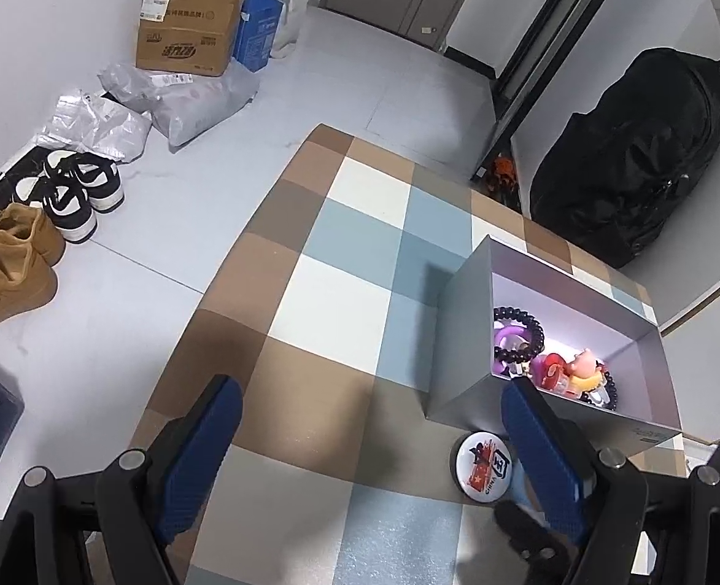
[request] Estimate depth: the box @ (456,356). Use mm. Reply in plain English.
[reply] In this image, the depth of the box @ (456,356) is roughly 196mm.
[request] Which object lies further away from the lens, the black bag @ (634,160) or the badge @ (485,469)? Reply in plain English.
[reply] Looking at the black bag @ (634,160) and the badge @ (485,469), the one further back is the black bag.
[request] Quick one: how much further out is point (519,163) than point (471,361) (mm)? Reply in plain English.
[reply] The depth of point (519,163) exceeds that of point (471,361) by 1028mm.
